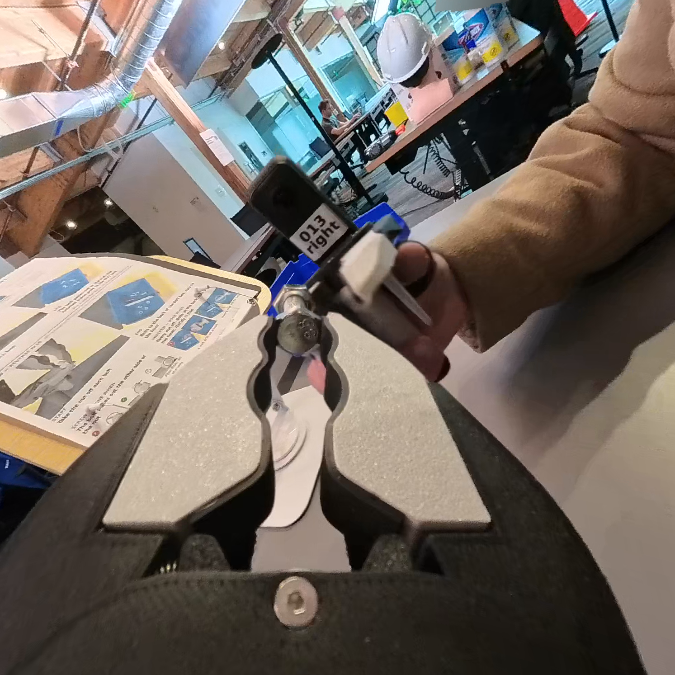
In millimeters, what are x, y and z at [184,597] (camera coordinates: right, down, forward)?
(-21, 35, 46)

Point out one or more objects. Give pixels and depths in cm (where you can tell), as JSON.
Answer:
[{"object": "grey table", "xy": [570, 455], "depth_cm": 27.8}, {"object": "silver bolt", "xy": [296, 328], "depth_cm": 13.1}, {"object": "wooden board", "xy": [20, 438], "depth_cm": 31.4}, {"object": "nut", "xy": [287, 296], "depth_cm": 15.1}, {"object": "clear disc", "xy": [289, 436]}]

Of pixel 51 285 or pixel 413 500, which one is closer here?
pixel 413 500

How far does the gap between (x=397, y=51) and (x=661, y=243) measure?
4.968ft

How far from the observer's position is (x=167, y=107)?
4.107 metres

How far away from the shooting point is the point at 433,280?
29.4cm

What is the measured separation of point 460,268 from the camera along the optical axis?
32.5cm

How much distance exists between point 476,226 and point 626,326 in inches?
5.79

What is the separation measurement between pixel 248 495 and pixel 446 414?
0.157 feet

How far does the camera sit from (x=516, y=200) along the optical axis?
1.129ft

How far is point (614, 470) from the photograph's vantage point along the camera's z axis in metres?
0.255

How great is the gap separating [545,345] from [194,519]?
37.6cm

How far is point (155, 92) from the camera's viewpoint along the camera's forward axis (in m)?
4.029

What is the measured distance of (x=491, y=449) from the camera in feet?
0.259

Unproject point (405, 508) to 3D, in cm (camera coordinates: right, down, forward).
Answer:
(1.2, 3.1, 6.5)

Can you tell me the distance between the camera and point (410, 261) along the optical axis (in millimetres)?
262

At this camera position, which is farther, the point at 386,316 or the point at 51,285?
the point at 51,285

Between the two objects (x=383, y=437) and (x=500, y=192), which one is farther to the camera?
(x=500, y=192)
